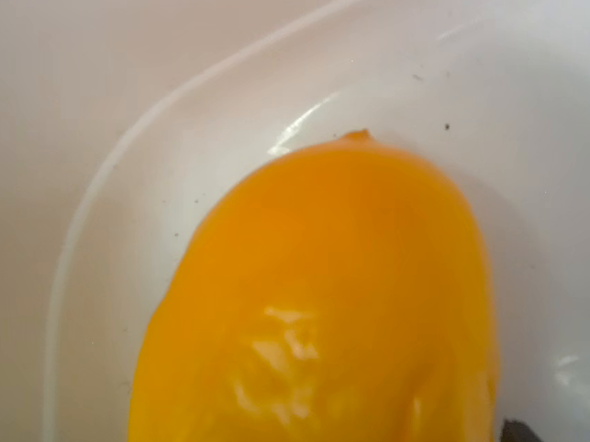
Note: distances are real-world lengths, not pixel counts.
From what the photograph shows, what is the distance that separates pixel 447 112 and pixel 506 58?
0.015m

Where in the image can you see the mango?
(311, 305)

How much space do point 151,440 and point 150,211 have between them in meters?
0.055

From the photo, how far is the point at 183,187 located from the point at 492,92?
7.3cm

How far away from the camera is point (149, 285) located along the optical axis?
123mm

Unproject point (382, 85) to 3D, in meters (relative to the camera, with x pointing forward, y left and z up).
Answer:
(0.096, -0.019, 0.027)

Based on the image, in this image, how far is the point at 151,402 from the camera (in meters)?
0.079

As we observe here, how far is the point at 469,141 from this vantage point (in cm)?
9.5

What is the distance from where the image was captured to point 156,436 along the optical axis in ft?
0.252

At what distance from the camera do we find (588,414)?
99mm

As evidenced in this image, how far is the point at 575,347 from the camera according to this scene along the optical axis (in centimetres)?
9.7

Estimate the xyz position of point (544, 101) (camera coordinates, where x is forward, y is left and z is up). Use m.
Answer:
(0.090, -0.051, 0.023)

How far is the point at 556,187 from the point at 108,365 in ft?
0.381

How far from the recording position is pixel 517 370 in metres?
0.101

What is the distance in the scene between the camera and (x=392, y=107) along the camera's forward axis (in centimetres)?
9.7
